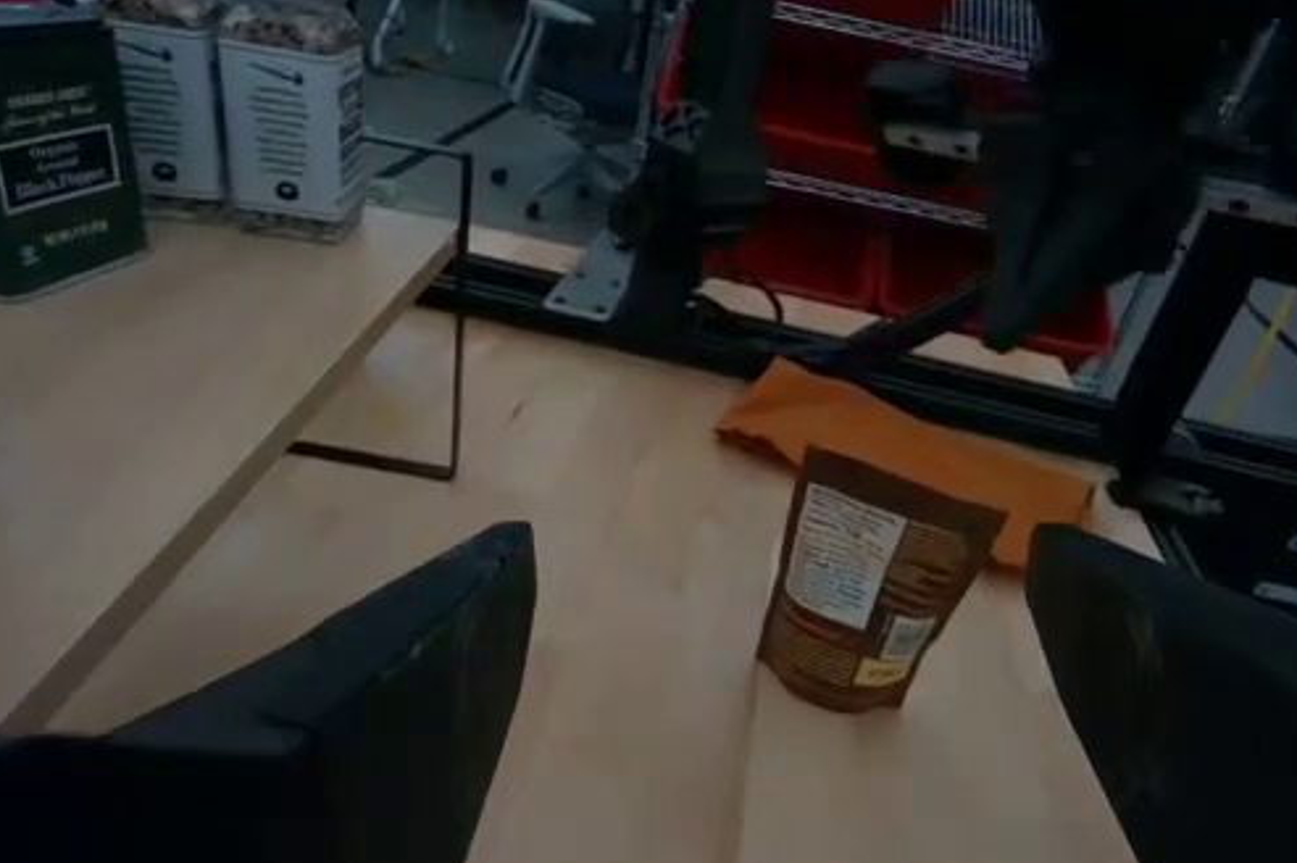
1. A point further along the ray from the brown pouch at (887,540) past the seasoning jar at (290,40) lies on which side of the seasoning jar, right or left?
Left
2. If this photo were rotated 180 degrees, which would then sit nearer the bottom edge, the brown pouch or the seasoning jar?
The seasoning jar
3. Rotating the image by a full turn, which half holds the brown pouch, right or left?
Right
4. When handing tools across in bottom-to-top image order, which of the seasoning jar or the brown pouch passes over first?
The brown pouch
